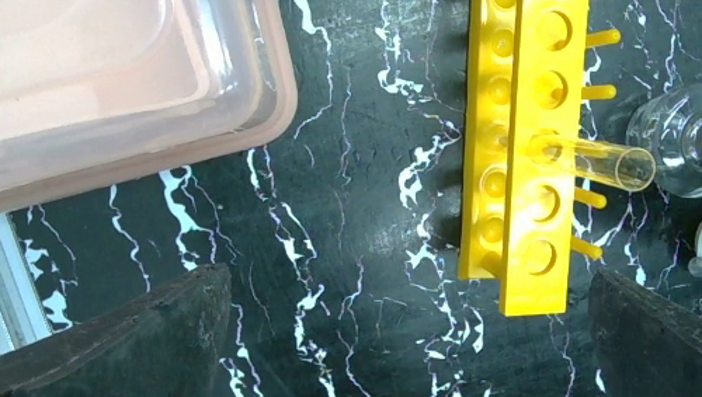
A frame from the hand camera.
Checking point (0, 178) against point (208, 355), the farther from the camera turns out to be point (0, 178).
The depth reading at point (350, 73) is 40.4cm.
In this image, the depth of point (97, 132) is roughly 19.7cm.
